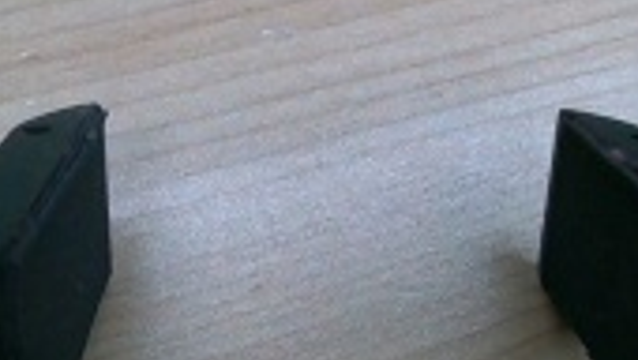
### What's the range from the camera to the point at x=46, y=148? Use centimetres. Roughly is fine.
8 cm

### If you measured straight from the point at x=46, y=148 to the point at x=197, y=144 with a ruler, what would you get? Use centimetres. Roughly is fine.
4 cm

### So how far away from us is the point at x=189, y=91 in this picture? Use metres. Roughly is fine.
0.12 m

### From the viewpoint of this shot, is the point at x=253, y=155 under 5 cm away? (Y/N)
N

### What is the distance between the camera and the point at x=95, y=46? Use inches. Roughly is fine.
5 in

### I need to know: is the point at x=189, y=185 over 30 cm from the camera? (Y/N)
N

